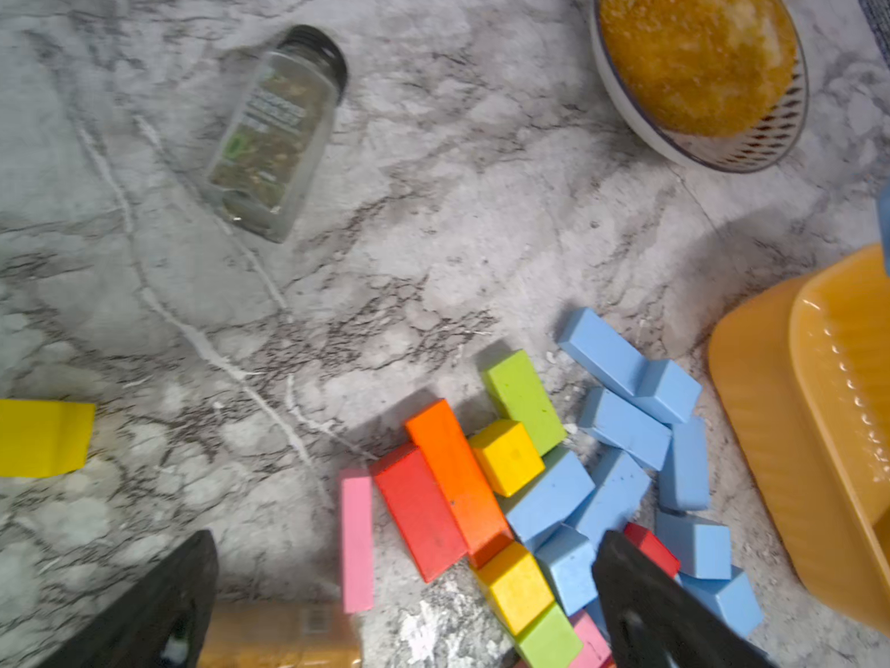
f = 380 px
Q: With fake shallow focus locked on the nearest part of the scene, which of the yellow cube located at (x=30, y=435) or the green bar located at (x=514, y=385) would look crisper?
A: The yellow cube.
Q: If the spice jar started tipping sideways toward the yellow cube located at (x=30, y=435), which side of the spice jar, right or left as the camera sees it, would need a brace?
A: Left.
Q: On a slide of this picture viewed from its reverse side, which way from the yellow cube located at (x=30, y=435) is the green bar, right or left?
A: Left.
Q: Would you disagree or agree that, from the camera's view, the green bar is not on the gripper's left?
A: Agree.
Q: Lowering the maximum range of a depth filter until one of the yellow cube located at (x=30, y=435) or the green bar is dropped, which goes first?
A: The green bar.
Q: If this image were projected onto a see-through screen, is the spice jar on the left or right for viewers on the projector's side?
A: Left.
